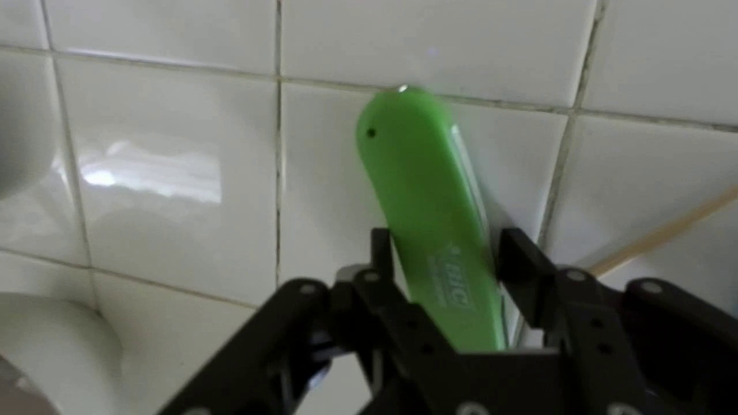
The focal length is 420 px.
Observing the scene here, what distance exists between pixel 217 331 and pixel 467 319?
14.0 cm

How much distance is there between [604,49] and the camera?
143mm

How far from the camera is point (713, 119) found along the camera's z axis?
143 millimetres

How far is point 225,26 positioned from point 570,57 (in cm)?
13.1

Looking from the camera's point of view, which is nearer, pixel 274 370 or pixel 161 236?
pixel 274 370

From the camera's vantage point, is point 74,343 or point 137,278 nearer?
point 74,343

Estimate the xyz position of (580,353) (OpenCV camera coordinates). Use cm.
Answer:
(4.3, 2.9, 8.6)

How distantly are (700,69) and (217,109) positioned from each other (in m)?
0.180

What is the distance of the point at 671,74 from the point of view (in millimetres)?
141

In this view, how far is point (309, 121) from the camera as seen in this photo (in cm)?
17.6

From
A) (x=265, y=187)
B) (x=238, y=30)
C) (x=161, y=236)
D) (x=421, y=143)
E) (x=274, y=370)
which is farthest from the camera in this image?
(x=161, y=236)

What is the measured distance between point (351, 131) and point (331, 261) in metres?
0.062

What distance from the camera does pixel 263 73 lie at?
17.3 cm

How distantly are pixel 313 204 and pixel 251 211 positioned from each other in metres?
0.031

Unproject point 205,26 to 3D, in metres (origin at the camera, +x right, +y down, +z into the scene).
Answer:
(-0.067, -0.074, 0.172)

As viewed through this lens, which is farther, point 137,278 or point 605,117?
point 137,278

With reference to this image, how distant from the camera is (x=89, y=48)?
0.188 metres

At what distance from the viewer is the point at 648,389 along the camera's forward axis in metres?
0.075

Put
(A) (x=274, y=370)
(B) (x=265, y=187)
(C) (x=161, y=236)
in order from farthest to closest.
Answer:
(C) (x=161, y=236) → (B) (x=265, y=187) → (A) (x=274, y=370)

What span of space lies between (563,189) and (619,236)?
29 mm

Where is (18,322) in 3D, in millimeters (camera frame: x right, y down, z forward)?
(-156, 51, 188)

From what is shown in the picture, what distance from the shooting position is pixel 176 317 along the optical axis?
0.234m

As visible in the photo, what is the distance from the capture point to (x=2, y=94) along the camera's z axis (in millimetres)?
209
